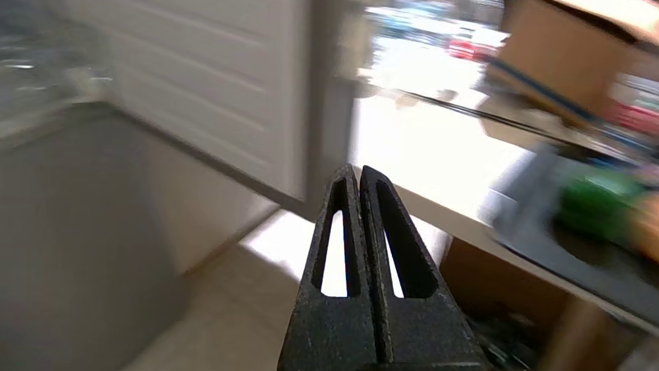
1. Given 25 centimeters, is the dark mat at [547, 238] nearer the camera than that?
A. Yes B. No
B
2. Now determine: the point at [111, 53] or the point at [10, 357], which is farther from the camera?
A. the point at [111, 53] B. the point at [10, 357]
B
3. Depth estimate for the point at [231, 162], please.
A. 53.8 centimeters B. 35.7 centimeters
A
